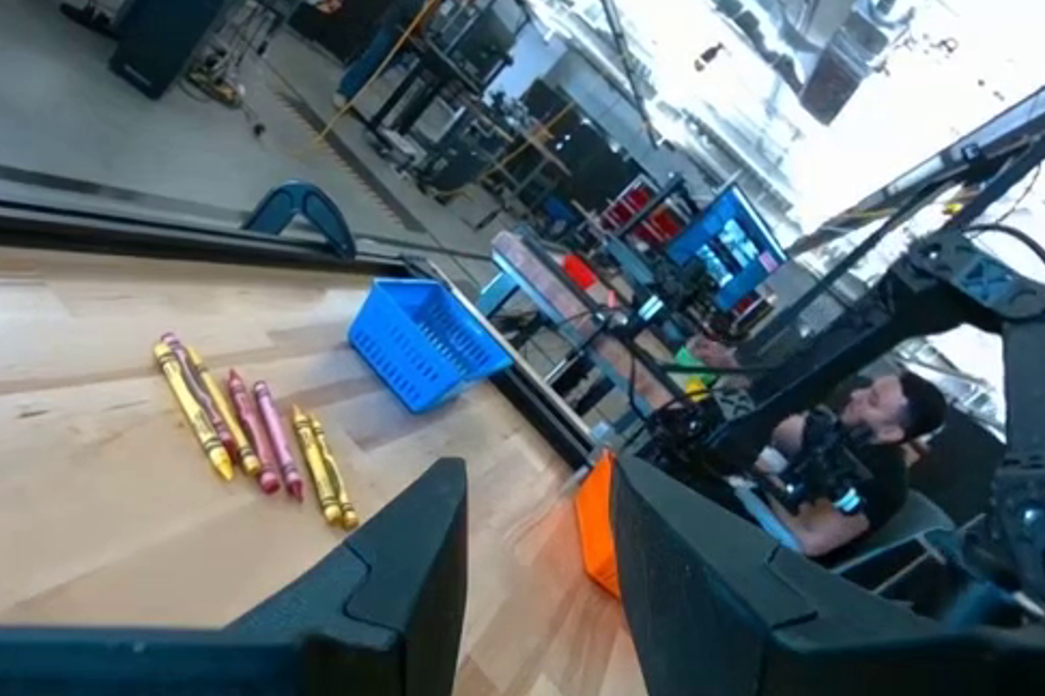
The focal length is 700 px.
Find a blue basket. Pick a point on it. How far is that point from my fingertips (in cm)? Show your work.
Where the fingertips would meet: pixel (549, 495), depth ≈ 11.0 cm
Blue basket: pixel (420, 338), depth ≈ 54.7 cm
Ahead = object depth - fingertip depth = 54.7 - 11.0 = 43.7 cm
Right of the fingertips ≈ -6.0 cm
Down from the fingertips ≈ -4.7 cm
Straight-line distance = √(ahead² + right² + down²) = √(43.7² + (-6.0)² + (-4.7)²) = 44.4 cm
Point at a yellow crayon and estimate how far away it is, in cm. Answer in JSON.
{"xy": [166, 357], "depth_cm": 37.9}
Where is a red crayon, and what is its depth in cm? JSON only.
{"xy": [248, 413], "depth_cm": 39.6}
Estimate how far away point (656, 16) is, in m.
4.070
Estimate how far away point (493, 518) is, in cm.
53.5
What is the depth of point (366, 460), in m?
0.464
